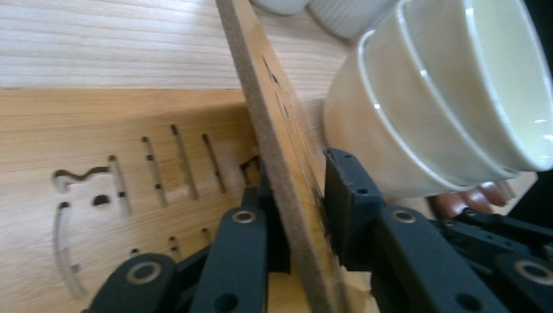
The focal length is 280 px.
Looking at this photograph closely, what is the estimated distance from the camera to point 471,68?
0.381 ft

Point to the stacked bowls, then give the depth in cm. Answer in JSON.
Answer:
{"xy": [450, 98], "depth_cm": 12.6}

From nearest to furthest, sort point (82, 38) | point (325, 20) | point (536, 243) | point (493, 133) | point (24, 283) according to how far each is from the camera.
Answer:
1. point (24, 283)
2. point (493, 133)
3. point (82, 38)
4. point (536, 243)
5. point (325, 20)

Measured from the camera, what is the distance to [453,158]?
142 millimetres

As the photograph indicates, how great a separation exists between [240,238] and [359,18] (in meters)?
0.270

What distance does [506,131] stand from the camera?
4.67 inches

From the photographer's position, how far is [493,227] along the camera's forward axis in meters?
0.184

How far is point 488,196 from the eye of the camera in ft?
0.928

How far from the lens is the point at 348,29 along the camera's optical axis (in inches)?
11.11

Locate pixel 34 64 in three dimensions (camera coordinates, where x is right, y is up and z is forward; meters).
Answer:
(-0.112, 0.042, 0.129)

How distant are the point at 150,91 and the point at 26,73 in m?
0.051

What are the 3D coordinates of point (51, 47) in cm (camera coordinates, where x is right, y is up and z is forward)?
(-11.0, 5.3, 13.6)

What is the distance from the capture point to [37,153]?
110mm

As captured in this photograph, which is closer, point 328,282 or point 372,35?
point 328,282

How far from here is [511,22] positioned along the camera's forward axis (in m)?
0.182

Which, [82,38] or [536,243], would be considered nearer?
[82,38]

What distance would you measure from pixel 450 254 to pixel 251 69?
0.064 meters

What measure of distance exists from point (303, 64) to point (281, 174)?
190mm
